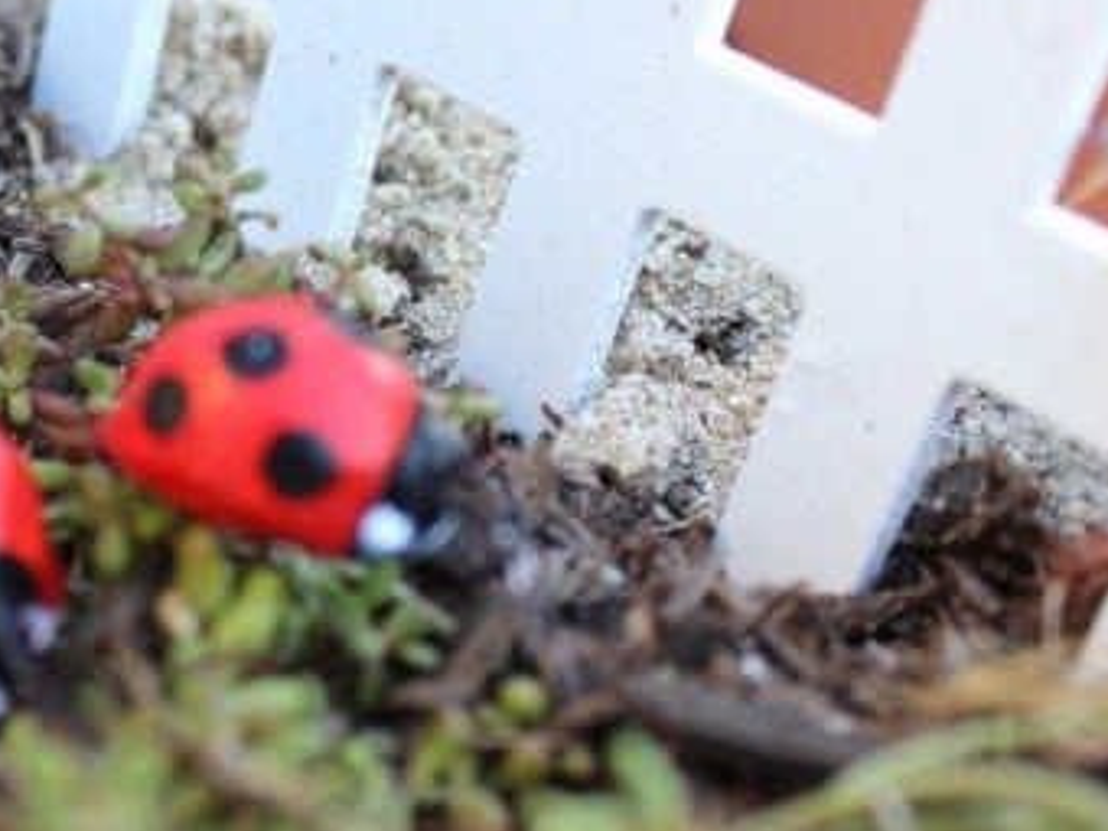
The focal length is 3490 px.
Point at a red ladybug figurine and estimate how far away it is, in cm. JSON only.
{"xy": [288, 431], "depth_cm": 19.6}
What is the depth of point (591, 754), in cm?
20.2
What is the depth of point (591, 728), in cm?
20.1
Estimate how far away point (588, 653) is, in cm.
20.5
